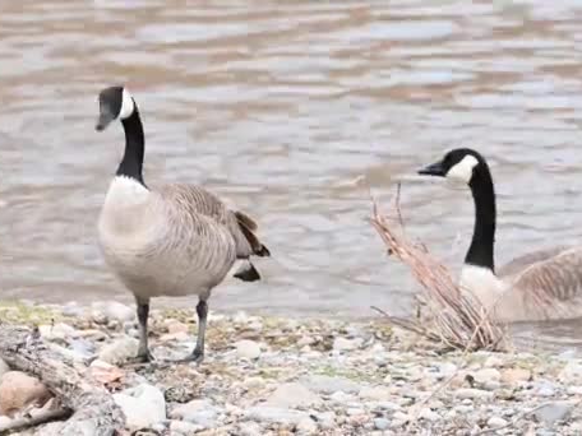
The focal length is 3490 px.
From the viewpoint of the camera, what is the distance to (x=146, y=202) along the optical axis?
14589mm

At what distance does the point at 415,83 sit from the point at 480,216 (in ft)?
33.0

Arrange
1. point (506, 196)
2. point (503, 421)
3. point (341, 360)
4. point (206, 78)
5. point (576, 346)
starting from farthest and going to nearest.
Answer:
point (206, 78) > point (506, 196) > point (576, 346) > point (341, 360) > point (503, 421)

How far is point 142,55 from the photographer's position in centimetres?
3554

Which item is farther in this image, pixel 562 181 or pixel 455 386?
pixel 562 181

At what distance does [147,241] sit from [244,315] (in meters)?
5.27

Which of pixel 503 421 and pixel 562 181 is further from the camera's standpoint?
pixel 562 181

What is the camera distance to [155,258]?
48.1 feet

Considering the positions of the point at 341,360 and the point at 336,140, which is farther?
the point at 336,140

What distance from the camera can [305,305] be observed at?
21.6 meters

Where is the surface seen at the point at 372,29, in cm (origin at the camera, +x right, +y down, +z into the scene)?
(86, -201, 3718)

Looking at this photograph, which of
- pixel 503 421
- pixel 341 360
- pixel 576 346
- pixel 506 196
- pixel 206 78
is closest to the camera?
pixel 503 421

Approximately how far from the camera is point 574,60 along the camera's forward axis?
34174 mm

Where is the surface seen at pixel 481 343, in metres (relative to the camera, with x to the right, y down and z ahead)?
(0.92, 0.61, 16.85)

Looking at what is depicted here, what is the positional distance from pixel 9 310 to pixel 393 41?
1787 cm

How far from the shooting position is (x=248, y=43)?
36347mm

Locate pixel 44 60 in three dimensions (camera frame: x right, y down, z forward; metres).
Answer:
(-2.51, -1.60, 35.42)

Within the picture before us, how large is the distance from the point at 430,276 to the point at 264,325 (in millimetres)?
1712

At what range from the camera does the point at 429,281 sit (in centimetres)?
1706

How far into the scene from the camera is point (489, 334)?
55.6 feet

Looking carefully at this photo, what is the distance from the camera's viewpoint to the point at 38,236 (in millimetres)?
24650

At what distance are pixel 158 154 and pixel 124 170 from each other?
13776 millimetres

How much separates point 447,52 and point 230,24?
4106mm
